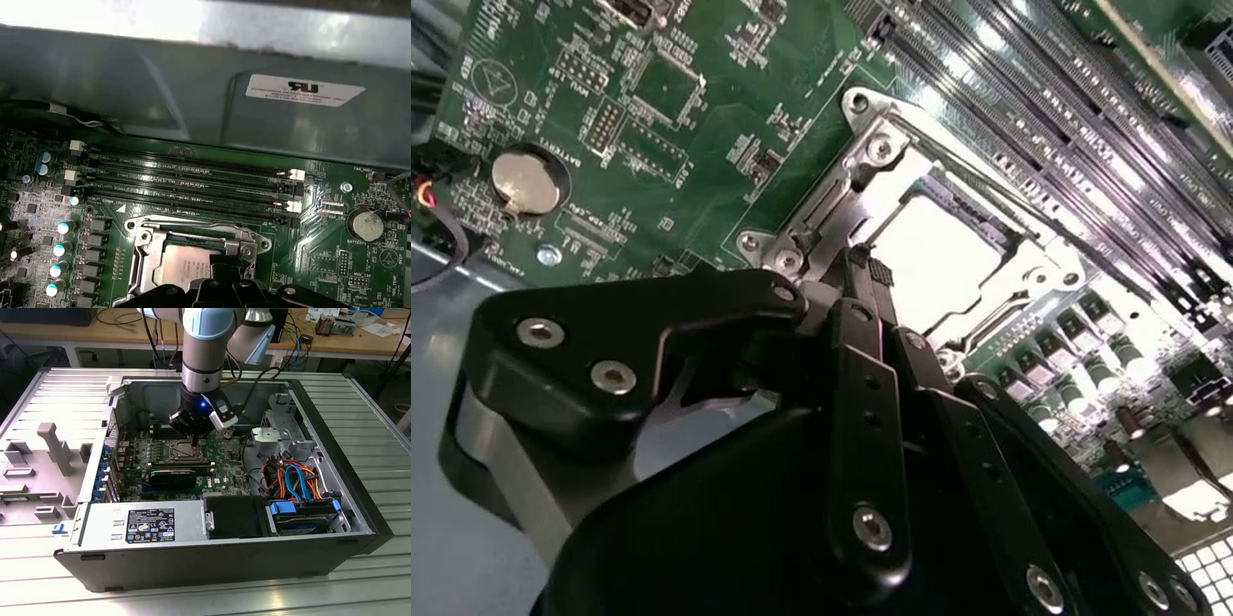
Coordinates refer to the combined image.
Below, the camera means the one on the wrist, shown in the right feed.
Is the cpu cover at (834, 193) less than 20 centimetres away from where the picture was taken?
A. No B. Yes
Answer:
B. Yes
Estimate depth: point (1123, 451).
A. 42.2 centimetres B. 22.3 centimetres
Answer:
B. 22.3 centimetres
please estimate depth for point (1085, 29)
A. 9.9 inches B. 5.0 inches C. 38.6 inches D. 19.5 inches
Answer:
B. 5.0 inches
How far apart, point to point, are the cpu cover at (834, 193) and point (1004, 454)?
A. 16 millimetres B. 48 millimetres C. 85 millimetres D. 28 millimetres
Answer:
C. 85 millimetres
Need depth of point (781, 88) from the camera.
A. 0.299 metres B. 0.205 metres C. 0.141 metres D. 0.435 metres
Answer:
C. 0.141 metres
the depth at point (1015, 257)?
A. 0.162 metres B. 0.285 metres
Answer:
A. 0.162 metres
